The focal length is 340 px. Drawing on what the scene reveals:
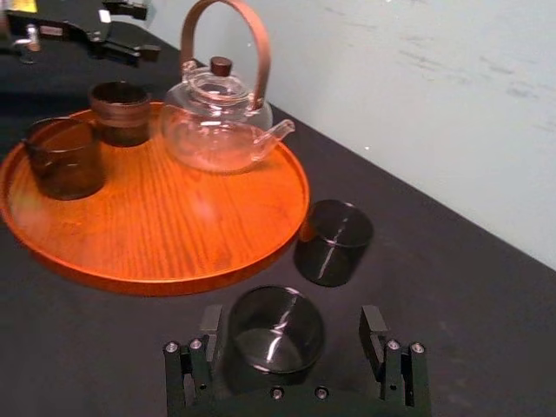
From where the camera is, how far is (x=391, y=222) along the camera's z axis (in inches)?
17.01

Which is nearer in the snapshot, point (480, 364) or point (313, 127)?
point (480, 364)

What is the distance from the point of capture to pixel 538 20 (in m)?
0.355

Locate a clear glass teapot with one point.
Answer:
(218, 122)

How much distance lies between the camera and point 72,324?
0.256m

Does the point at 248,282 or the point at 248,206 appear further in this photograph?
the point at 248,206

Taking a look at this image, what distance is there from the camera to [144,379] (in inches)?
9.34

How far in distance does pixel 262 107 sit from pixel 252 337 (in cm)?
27.0

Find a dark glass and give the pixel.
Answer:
[274,334]

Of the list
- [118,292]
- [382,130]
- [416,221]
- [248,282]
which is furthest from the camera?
[382,130]

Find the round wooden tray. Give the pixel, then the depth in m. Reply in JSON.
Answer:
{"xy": [166, 226], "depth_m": 0.347}

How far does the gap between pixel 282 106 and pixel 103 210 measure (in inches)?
15.60

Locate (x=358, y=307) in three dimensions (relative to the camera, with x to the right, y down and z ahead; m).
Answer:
(0.073, 0.088, 0.320)

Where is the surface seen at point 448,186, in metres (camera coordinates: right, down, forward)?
(0.241, -0.039, 0.486)

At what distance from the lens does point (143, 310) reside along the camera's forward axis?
0.276 metres

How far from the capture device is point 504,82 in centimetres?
39.4

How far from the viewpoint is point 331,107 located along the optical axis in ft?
1.860

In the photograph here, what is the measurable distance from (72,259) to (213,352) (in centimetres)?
20.5

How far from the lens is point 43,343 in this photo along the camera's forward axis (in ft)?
0.792

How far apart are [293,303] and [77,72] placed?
22.66 inches
